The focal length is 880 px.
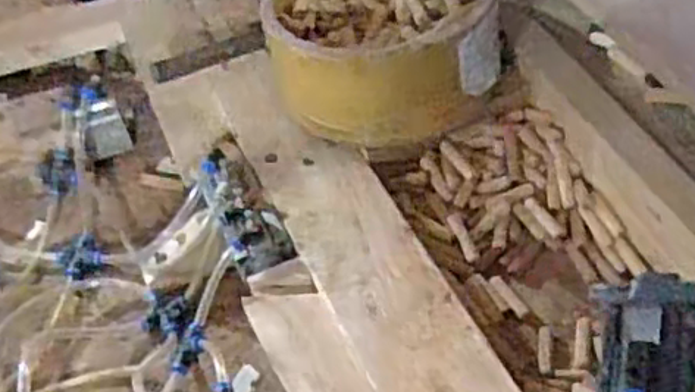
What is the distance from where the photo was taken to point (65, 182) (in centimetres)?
91.1

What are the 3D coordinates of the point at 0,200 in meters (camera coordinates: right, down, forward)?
(-0.365, 0.006, 0.947)

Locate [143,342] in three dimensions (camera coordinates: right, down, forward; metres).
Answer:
(-0.188, 0.136, 0.813)

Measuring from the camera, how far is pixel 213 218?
81.1 centimetres

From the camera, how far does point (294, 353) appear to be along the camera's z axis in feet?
2.406

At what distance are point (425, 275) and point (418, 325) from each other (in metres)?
0.052

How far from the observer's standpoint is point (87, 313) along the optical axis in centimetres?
83.3

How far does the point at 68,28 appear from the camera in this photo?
1.063m

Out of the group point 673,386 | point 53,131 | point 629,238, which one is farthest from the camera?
point 53,131

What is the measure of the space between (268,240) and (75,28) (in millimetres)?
429

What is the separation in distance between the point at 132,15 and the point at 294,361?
522 millimetres

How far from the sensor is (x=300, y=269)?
784 millimetres

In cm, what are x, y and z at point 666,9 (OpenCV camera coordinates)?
(28.7, -16.7, 78.8)

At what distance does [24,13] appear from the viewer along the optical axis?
105.9 cm

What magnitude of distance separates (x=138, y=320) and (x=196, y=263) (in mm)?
79

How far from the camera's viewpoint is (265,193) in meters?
0.842

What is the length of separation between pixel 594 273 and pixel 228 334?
34.0 cm

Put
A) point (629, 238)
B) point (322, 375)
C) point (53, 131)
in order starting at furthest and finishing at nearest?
point (53, 131)
point (629, 238)
point (322, 375)

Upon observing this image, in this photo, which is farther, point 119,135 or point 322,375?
point 119,135

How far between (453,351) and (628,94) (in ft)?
0.934

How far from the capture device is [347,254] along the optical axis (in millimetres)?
779

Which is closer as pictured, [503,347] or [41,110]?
[503,347]

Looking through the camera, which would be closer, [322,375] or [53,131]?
[322,375]
